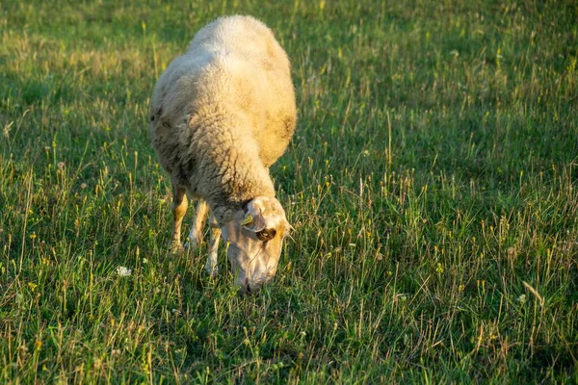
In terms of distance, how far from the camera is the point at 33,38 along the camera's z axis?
19.4m

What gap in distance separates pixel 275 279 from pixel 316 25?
45.3ft

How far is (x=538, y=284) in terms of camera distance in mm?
8508

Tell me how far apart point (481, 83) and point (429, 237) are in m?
7.24

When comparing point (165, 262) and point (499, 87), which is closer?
point (165, 262)

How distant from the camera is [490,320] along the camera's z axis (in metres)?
7.67

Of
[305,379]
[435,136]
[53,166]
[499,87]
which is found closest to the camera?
[305,379]

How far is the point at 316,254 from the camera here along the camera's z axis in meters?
9.29

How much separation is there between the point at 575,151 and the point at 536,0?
37.3 ft

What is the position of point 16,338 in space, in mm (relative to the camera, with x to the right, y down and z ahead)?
(-1288, 691, 6895)

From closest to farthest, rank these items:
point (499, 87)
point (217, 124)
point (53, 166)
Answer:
point (217, 124) → point (53, 166) → point (499, 87)

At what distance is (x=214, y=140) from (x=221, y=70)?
0.70 meters

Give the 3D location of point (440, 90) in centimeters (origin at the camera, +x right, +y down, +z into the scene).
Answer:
(171, -114, 1641)

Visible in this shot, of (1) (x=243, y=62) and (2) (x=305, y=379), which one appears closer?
(2) (x=305, y=379)

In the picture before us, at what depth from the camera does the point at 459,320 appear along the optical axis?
26.0 ft

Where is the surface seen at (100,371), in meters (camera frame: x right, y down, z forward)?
(-0.85, 0.81, 6.56)

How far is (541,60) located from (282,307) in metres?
10.7

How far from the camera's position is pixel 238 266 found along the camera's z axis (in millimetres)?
8531

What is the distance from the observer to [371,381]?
6.81 m

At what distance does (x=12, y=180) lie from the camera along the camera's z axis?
10.8 metres

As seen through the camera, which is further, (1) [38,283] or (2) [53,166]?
(2) [53,166]

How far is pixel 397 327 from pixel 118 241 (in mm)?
2267

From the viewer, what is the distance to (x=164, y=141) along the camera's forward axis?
373 inches
